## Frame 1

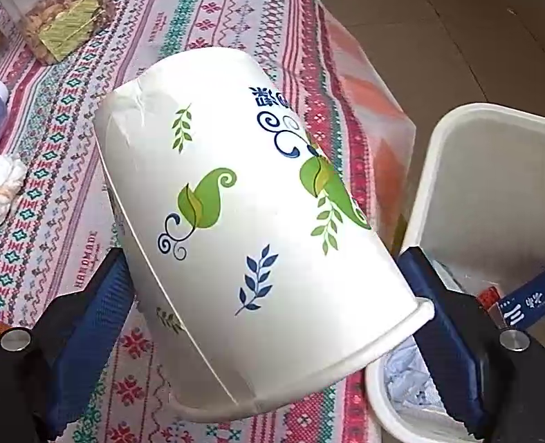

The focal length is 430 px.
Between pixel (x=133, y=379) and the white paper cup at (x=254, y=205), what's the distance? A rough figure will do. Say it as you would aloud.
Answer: eighteen centimetres
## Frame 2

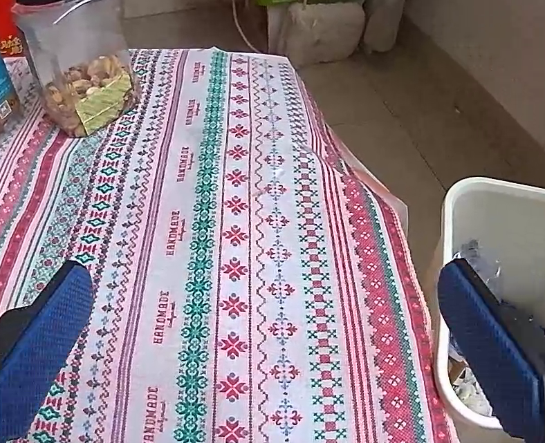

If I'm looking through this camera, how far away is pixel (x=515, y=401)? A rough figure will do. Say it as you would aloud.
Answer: seven centimetres
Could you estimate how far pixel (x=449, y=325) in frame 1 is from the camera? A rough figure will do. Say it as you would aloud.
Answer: eight centimetres
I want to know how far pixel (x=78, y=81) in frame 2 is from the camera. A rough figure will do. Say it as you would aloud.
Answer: thirty-five centimetres
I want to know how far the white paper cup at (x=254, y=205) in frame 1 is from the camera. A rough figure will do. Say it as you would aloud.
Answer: nine centimetres
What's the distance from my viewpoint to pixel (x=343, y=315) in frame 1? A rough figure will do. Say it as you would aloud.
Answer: eight centimetres
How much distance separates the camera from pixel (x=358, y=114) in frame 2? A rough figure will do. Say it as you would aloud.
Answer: eighty-four centimetres
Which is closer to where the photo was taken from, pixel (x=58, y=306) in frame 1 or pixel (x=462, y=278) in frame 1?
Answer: pixel (x=58, y=306) in frame 1
